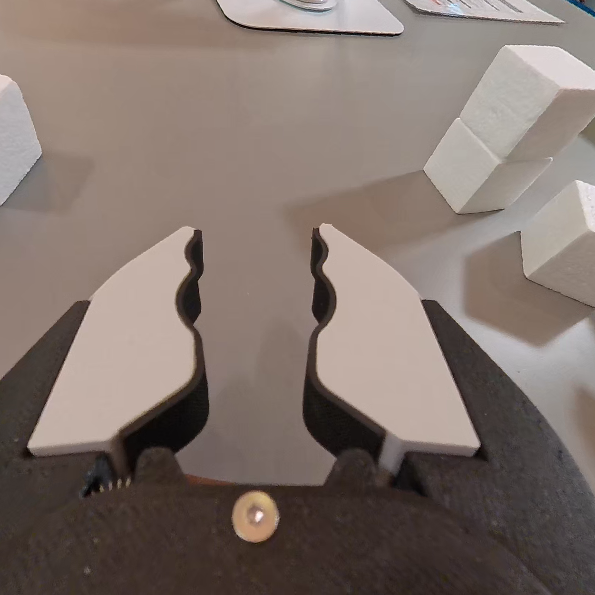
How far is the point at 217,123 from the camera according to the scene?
27.2 centimetres

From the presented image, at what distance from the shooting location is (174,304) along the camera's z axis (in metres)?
0.09

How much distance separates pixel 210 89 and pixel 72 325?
0.28 m

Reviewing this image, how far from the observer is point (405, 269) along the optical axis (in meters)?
0.24

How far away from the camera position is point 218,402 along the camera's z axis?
174 millimetres

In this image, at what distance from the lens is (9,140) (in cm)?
18.2

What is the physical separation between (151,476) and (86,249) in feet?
0.56

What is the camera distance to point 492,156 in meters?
0.25

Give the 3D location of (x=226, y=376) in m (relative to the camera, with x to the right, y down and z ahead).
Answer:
(-0.035, 0.035, 0.180)

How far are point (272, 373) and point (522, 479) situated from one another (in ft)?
0.43

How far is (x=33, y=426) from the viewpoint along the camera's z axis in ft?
0.21

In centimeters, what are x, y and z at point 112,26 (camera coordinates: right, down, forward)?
(-16.9, -24.6, 30.7)

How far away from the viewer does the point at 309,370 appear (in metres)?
0.08

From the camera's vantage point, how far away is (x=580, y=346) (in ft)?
0.82

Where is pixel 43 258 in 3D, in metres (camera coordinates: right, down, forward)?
(-0.131, -0.020, 0.183)
